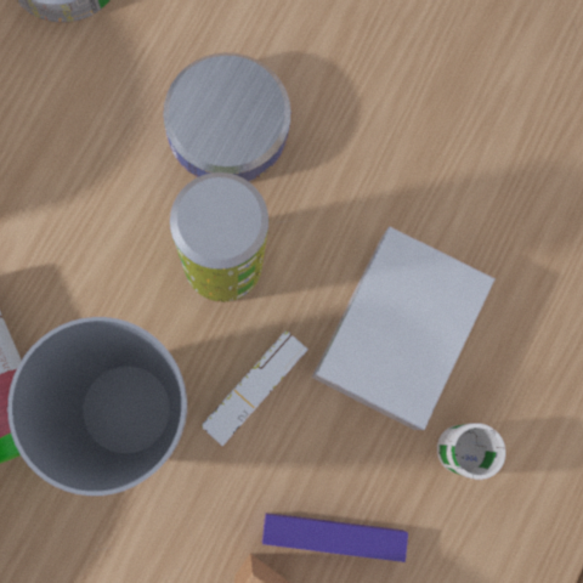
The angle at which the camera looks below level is 80°.
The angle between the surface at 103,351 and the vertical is 10°.
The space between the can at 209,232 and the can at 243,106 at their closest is 2.9 centimetres.
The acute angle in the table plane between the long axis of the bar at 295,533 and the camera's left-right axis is 7°.
